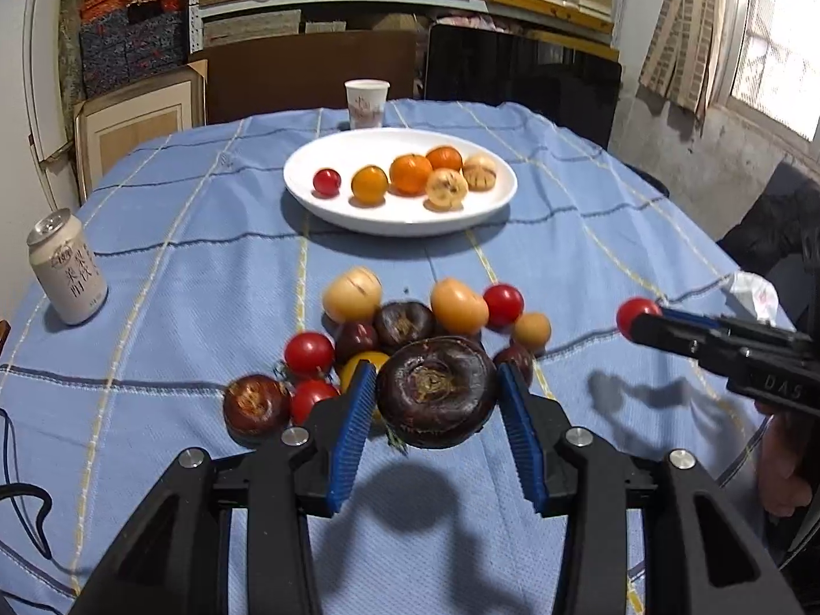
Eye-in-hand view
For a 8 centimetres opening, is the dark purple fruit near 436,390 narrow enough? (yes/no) yes
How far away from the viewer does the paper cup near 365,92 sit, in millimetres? 493 millimetres or so.
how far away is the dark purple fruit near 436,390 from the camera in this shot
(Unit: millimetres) 111 millimetres from the camera.
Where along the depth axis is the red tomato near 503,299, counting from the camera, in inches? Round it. 10 inches from the camera.
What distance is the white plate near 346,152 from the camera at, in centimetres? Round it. Maybe 43 centimetres.
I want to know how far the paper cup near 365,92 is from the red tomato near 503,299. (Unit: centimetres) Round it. Approximately 42 centimetres.
